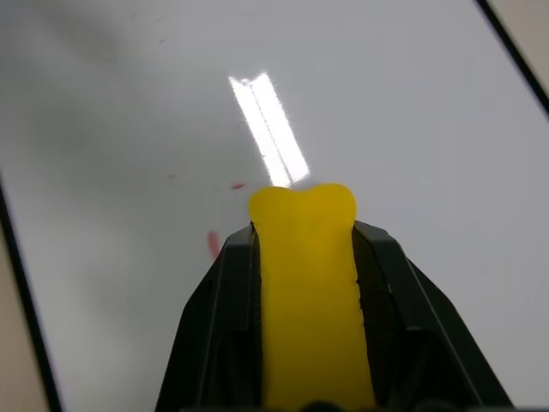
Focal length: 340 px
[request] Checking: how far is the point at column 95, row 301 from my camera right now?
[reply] around 0.11 m
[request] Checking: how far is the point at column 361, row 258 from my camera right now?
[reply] around 0.08 m
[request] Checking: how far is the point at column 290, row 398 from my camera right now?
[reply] around 0.07 m
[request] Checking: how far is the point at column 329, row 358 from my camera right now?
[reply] around 0.07 m
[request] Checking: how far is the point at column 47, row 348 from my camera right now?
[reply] around 0.11 m
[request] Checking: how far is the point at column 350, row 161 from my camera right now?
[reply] around 0.13 m
